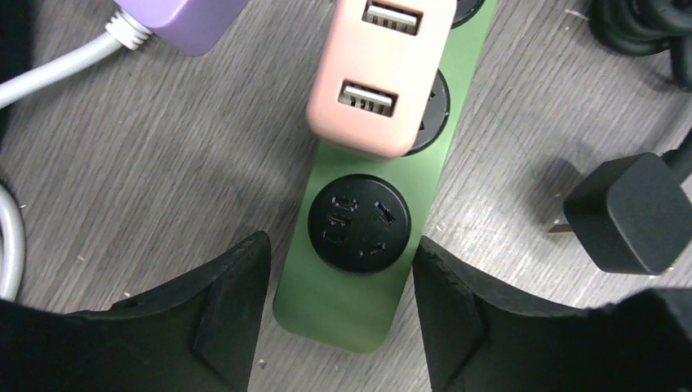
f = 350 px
Split the photo with one vertical cut so the empty round socket and the black plug land in different parts: is the empty round socket in the right or left part?
Answer:
Left.
A card covers exactly one half of the image, right or left. Which half must it be if the black plug is hidden?
Answer:
Right.
Which direction should the black plug be pushed, away from the camera or toward the camera, so it ends up the same distance from the lens as the pink charger?
Answer:
Toward the camera.
Compared with the empty round socket, does the green power strip have more room between it and the photo's bottom edge?
Answer:
No.
Judging sizes from this photo as if everything were the same distance away, would you underestimate or overestimate the size of the empty round socket relative to the pink charger?
Answer:
Underestimate.
